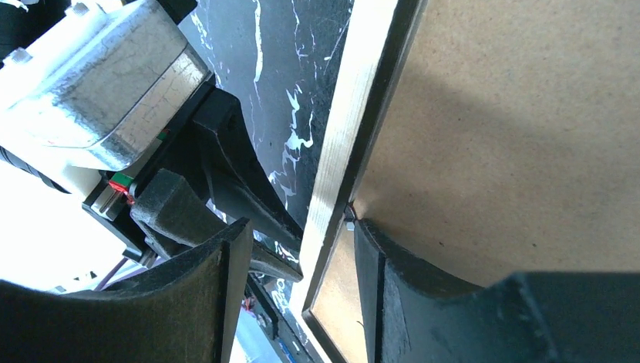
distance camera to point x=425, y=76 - 97 mm
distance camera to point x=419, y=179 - 114 mm
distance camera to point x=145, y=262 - 189 mm
